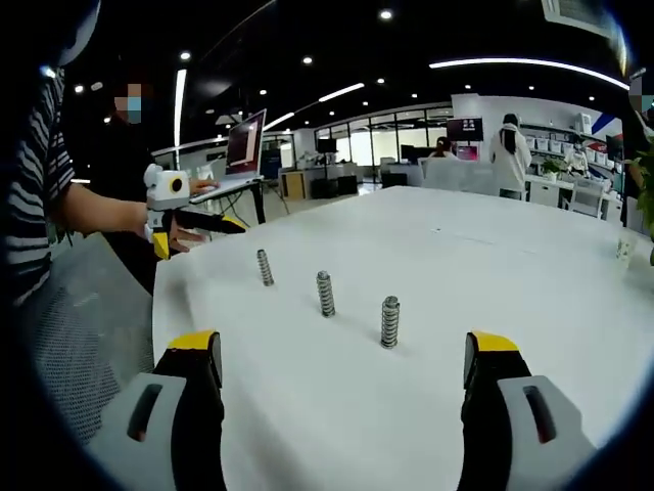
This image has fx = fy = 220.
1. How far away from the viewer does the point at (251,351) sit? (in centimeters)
The camera is 20.2 centimeters from the point at (251,351).
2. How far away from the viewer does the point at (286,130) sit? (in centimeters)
The camera is 532.1 centimeters from the point at (286,130).
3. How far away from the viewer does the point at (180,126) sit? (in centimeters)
The camera is 375.6 centimeters from the point at (180,126).
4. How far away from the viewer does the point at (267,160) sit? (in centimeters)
The camera is 519.1 centimeters from the point at (267,160).
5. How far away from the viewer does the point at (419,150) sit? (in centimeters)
The camera is 463.3 centimeters from the point at (419,150).
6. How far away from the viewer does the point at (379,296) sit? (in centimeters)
The camera is 27.9 centimeters from the point at (379,296).
